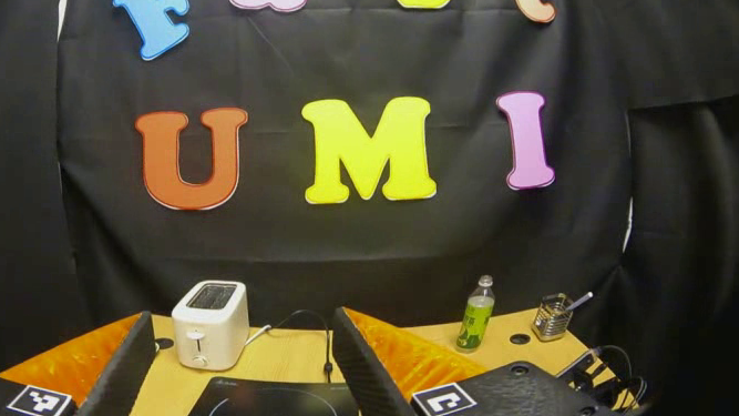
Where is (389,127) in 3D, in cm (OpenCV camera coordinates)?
(5.7, -22.6, 87.5)

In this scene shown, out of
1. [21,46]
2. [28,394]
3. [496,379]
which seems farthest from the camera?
[21,46]

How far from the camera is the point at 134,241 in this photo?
796 millimetres

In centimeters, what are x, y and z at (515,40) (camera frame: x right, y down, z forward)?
(48.0, -51.6, 88.9)

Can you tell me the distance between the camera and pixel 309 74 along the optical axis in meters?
0.830

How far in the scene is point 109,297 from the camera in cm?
79.7

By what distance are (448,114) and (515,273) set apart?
538 mm

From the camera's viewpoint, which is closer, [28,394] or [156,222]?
[28,394]

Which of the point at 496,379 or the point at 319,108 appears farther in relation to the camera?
the point at 319,108

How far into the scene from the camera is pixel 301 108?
837 mm

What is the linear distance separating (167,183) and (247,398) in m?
0.629

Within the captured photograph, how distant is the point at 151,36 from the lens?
73.8 cm

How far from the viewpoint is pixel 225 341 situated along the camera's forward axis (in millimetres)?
585

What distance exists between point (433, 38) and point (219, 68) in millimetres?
592

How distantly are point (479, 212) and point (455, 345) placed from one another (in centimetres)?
39.0

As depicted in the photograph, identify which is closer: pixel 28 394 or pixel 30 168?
pixel 28 394

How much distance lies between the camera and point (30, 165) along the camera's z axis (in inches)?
23.26

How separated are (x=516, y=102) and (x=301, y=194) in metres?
0.663

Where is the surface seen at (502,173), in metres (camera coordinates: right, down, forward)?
(0.372, -0.091, 0.929)

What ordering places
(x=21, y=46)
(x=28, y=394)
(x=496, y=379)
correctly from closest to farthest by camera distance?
(x=28, y=394)
(x=496, y=379)
(x=21, y=46)

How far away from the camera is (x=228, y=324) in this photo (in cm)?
59.3

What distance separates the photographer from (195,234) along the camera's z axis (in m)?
0.830

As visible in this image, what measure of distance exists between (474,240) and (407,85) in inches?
19.30
